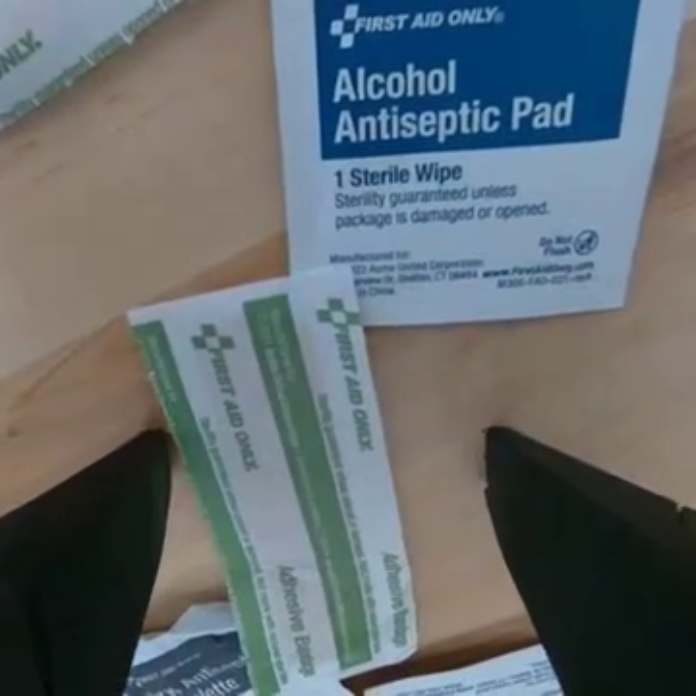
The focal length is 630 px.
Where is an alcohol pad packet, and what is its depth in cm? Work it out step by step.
Position in the image: (474, 144)
Endpoints: (283, 163), (654, 163)
Span in the image = 654 - 283 = 371 px
Real span ≈ 5.1 cm
Distance = focal length · real span / span in the image = 630 · 5.1 / 371 = 8.7 cm
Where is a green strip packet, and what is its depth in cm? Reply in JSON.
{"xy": [290, 455], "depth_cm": 10.7}
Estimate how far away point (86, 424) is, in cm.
10.6
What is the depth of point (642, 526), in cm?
6.9
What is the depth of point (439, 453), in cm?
10.8
